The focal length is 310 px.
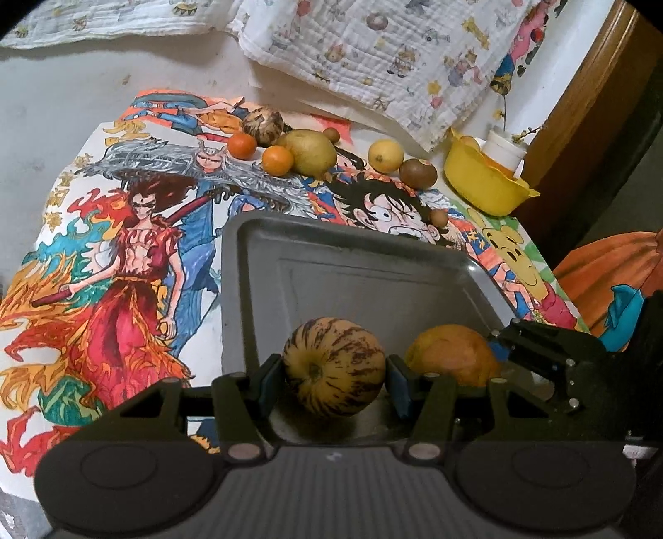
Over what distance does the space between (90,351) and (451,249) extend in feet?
1.191

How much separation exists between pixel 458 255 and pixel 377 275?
0.444 ft

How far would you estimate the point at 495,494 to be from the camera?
4.0 centimetres

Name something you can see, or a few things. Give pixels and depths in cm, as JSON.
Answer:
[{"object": "brown fruit", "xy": [419, 173], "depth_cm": 44.4}, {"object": "cartoon-printed cloth", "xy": [124, 248], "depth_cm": 18.0}, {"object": "lemon", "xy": [386, 155], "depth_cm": 42.8}, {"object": "grey metal tray", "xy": [331, 231], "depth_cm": 27.5}, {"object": "large yellow-green fruit", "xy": [311, 151], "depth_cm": 32.2}, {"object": "yellow bowl", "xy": [480, 186], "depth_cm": 49.8}]

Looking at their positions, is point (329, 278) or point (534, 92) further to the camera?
point (534, 92)

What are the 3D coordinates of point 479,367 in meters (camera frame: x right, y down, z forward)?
(0.087, 0.048, 0.166)

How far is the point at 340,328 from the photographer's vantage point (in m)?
0.146

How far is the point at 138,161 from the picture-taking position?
229 millimetres

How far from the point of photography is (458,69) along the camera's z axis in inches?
16.54

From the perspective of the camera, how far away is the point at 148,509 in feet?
0.109

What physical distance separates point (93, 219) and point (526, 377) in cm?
41.3

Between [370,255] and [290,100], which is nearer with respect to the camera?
[370,255]

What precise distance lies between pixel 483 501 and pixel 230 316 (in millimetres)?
158

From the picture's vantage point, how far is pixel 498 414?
6.9 cm

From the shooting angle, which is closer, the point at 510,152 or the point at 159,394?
the point at 159,394

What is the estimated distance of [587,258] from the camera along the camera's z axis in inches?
24.00

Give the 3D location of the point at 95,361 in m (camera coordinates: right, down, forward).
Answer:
(-0.134, 0.041, 0.130)

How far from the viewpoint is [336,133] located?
453mm
